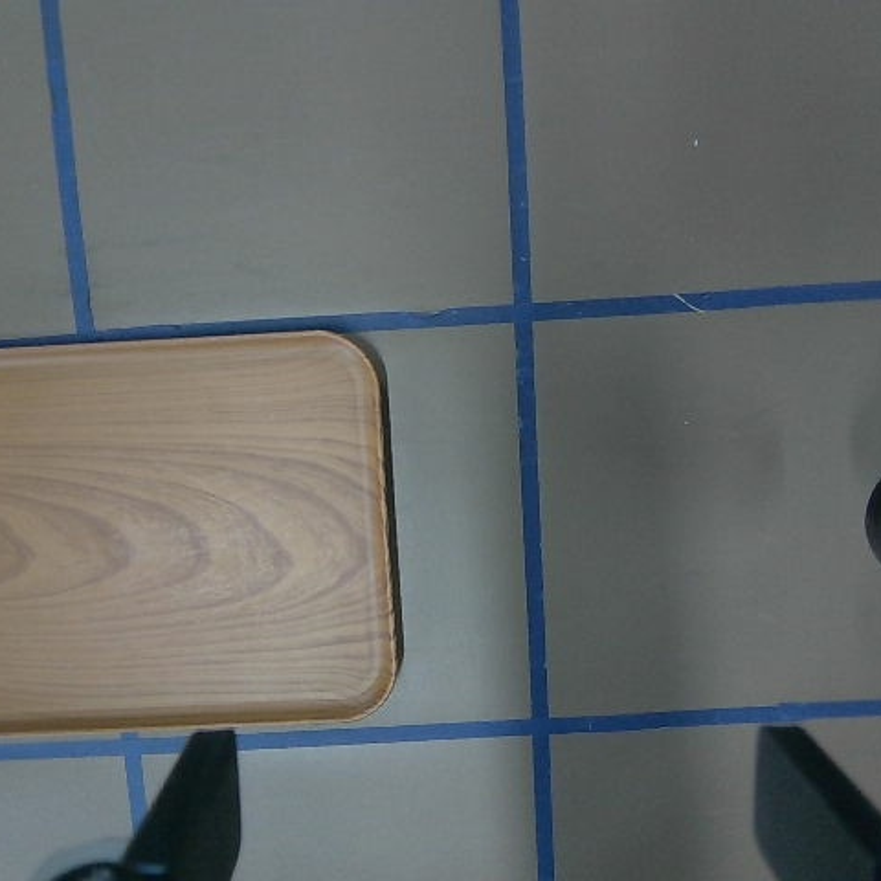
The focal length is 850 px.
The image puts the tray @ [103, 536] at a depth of 49cm.
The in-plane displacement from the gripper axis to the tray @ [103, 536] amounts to 20cm left and 3cm down.
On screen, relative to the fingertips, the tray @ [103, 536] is higher.
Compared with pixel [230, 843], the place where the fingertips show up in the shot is higher.
